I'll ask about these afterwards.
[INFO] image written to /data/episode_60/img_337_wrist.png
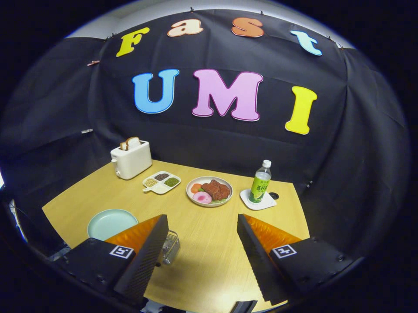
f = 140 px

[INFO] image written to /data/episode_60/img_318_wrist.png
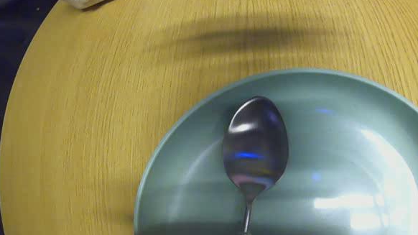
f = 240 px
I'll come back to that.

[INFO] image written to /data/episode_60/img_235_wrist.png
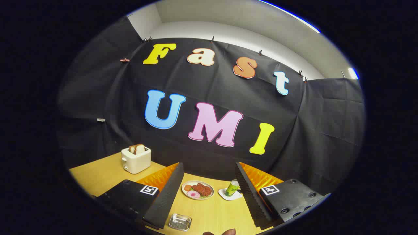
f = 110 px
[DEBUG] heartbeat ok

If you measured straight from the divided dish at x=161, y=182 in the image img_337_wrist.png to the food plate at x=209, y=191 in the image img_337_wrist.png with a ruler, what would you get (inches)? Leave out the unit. 9.7
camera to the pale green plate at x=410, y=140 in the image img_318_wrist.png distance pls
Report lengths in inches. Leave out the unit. 4.1
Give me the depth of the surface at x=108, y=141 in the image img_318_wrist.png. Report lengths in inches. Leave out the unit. 7.8
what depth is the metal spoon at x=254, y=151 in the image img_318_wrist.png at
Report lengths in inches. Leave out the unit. 5.2
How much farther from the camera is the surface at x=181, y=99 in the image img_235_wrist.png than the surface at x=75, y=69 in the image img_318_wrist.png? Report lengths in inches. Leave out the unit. 18.9
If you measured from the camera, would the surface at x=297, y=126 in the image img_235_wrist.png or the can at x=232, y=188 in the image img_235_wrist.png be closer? can at x=232, y=188 in the image img_235_wrist.png
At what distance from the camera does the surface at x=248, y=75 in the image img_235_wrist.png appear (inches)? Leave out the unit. 29.4
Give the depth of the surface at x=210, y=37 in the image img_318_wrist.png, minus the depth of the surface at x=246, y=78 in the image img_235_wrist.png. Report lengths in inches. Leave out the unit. -21.6
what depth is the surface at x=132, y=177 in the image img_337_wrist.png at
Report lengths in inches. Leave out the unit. 26.8
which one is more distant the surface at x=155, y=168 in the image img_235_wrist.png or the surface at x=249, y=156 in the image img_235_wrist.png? surface at x=249, y=156 in the image img_235_wrist.png
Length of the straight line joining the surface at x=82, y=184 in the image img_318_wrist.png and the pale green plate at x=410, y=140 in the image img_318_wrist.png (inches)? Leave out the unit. 10.7
